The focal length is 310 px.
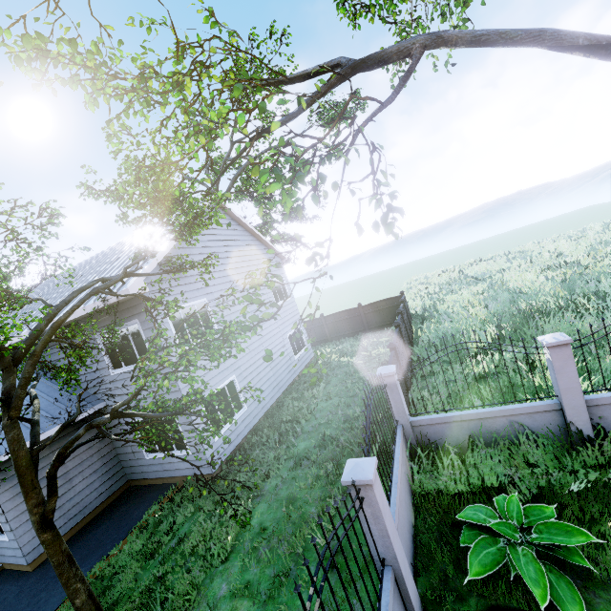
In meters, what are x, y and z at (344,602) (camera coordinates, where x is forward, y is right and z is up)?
(4.73, 0.60, -4.61)

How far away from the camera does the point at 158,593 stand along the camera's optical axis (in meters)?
5.59

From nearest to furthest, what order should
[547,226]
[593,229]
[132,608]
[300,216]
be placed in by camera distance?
[300,216] → [132,608] → [593,229] → [547,226]

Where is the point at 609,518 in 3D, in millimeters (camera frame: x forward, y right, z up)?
(4742, 4720, -3312)

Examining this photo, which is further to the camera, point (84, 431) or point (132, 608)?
point (132, 608)

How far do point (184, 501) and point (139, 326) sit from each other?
16.9 feet

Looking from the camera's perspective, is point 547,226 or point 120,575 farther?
point 547,226

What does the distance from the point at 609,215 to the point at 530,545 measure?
2031 inches

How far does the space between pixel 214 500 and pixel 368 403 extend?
19.1 ft

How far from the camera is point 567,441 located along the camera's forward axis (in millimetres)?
6172

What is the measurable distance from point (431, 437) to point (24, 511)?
1067 centimetres

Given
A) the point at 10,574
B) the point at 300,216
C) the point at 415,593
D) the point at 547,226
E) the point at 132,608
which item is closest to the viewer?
the point at 300,216

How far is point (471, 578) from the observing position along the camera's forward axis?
14.1 ft

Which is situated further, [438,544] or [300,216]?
[438,544]

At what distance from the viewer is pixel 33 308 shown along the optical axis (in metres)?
12.2

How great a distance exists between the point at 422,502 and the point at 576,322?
8.99m

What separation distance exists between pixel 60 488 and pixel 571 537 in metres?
11.9

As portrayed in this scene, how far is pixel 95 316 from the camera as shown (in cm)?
948

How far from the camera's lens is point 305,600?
4.94m

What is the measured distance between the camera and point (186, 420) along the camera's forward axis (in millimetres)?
9109

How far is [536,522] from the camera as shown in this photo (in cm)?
455

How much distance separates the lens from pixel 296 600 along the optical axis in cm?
497

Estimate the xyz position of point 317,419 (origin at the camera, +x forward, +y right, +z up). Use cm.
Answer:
(1080, 42, -403)
